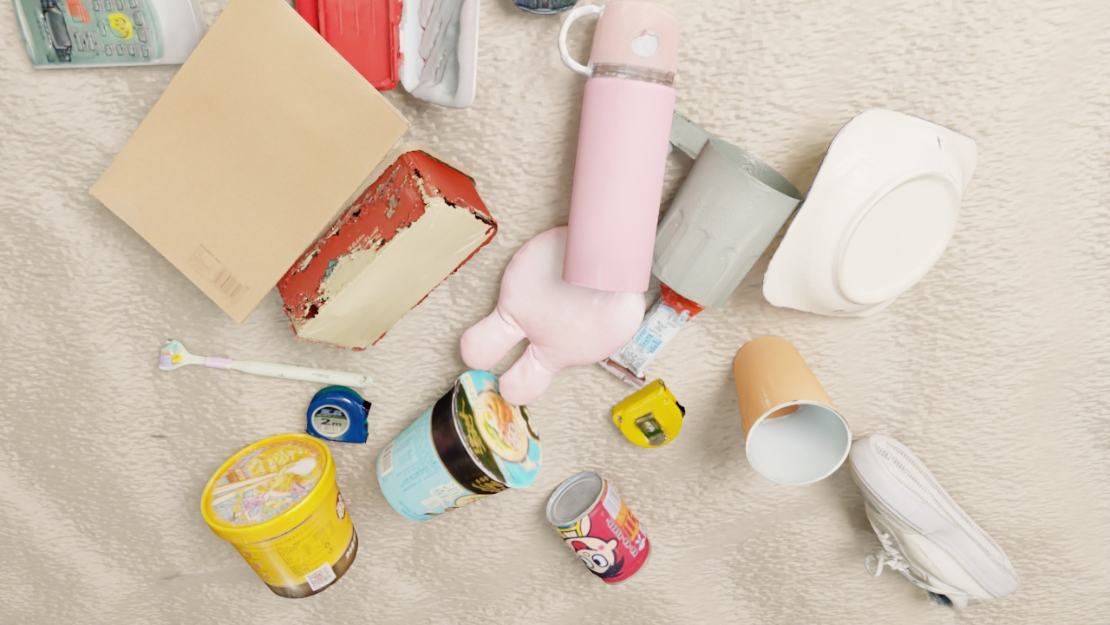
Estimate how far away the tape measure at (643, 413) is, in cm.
72.0
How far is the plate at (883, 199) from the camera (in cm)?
59.3
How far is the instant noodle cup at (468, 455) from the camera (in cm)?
70.8
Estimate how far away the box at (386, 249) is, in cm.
61.4
